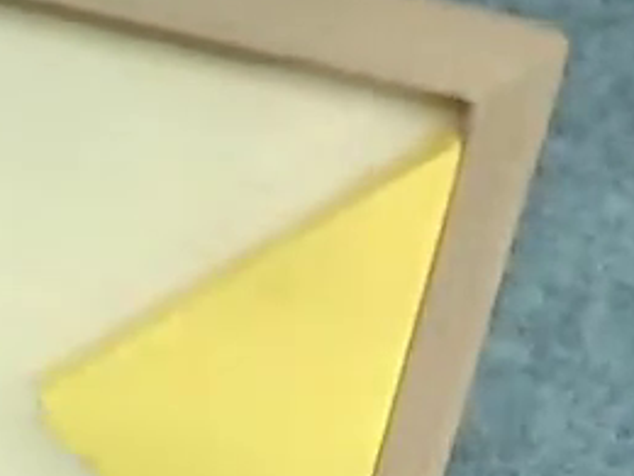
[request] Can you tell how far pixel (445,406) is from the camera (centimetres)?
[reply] about 15.1 centimetres
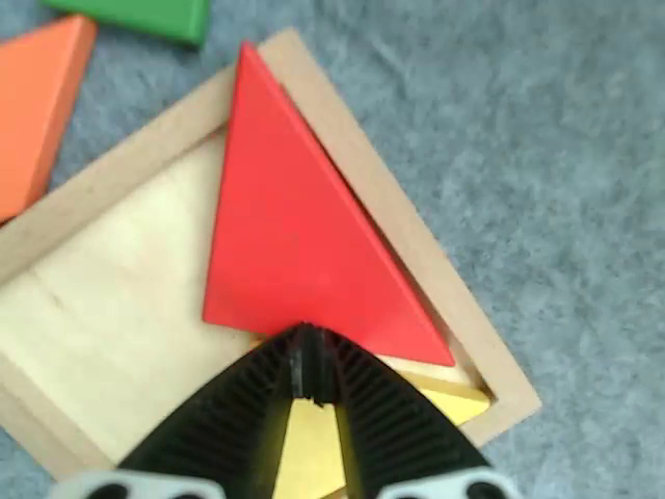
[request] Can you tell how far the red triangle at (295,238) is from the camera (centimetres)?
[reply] about 11.4 centimetres
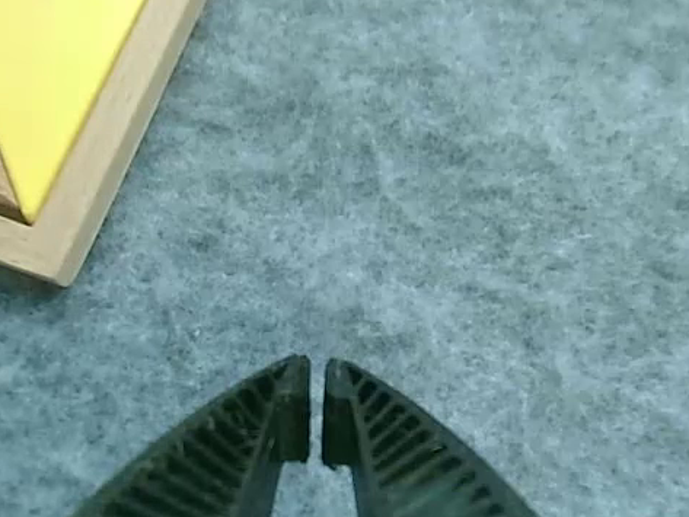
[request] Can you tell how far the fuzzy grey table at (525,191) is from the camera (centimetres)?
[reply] about 15.3 centimetres
